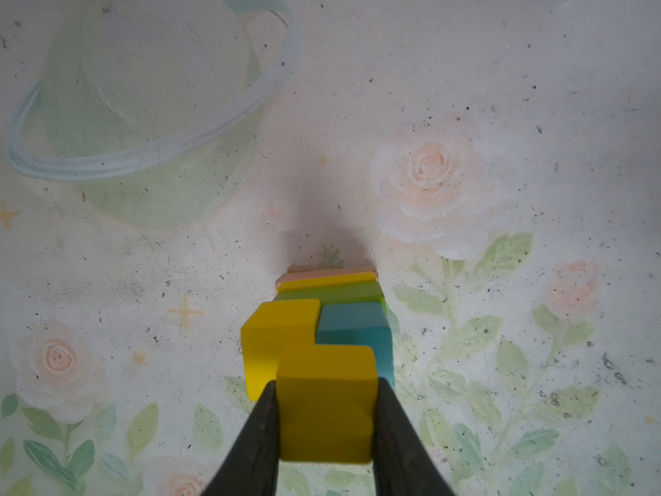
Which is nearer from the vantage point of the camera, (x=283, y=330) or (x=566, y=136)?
(x=283, y=330)

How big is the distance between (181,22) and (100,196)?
0.156 m

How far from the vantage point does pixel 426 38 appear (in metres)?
0.214

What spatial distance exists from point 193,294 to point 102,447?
0.179 m

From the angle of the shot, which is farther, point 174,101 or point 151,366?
point 151,366

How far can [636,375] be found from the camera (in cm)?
24.2

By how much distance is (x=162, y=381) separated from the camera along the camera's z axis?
0.266 metres

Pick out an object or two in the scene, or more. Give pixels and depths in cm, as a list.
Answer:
- teal cube (353, 335): 10.9 cm
- yellow cube (279, 339): 11.0 cm

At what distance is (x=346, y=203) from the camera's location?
23.5 cm

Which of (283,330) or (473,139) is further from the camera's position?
(473,139)

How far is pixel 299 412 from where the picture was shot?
8.3cm

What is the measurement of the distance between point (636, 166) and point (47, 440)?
22.82 inches

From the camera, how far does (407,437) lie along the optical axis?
0.070 m

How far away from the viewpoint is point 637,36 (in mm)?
207

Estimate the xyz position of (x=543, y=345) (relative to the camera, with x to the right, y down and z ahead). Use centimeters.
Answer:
(18.1, 7.8, 24.3)

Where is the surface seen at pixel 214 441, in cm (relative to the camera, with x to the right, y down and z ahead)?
(-11.2, 17.3, 27.2)

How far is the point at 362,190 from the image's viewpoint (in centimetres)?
23.2

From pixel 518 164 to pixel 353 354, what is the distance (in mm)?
217
